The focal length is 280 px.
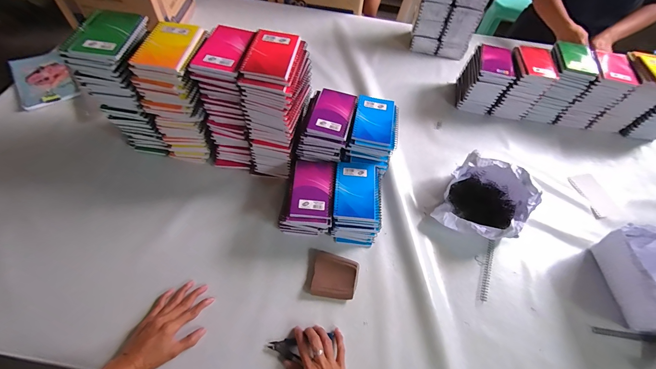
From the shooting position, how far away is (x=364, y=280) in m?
0.597

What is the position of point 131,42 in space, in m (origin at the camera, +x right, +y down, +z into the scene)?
(-0.364, -0.264, 0.528)

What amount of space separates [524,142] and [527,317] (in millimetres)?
521

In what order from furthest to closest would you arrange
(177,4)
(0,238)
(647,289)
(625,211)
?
(177,4)
(625,211)
(0,238)
(647,289)

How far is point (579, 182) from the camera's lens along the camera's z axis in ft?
2.523

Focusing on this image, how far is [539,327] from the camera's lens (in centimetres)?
57.2

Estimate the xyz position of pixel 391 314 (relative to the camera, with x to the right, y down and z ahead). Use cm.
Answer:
(12.6, 26.0, 56.9)

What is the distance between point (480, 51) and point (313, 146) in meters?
0.613

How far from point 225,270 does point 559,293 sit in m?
0.724

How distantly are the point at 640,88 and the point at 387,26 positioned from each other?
791 millimetres

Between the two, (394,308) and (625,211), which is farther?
(625,211)

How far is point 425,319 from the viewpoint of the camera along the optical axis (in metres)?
0.569

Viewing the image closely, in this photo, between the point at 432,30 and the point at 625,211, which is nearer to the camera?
the point at 625,211

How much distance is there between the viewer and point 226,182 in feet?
2.288

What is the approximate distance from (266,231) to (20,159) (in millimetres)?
695

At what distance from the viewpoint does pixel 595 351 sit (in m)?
0.549

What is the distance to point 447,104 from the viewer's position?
926mm

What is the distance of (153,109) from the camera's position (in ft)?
1.875

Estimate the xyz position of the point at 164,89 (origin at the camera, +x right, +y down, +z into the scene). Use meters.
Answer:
(-0.302, -0.175, 0.524)

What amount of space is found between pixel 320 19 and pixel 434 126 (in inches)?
25.33

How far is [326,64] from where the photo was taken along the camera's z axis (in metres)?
0.970

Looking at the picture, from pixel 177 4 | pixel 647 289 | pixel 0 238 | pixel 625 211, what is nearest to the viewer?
pixel 647 289

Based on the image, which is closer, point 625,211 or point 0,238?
point 0,238
